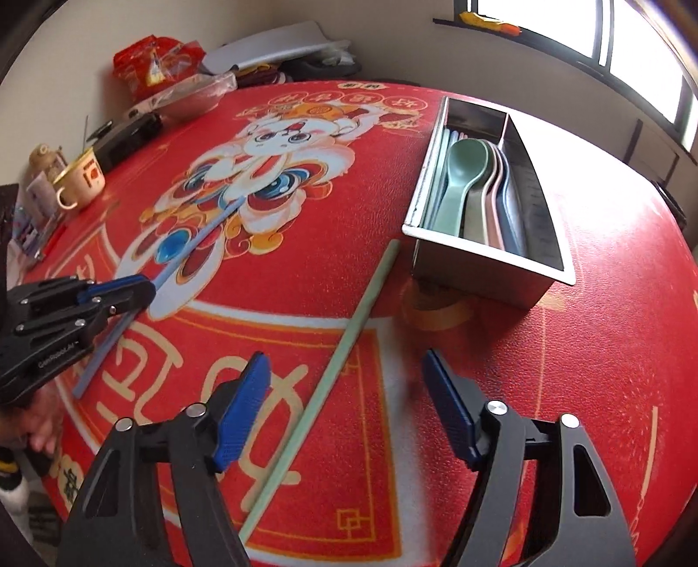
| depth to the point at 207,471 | 5.0 centimeters. |
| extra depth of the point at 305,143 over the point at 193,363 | 13.6 centimeters. |
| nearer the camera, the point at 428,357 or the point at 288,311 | The point at 428,357. |
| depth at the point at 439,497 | 9.0 centimeters. |
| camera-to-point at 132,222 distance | 22.9 centimeters. |
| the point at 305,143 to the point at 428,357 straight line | 26.7 centimeters. |
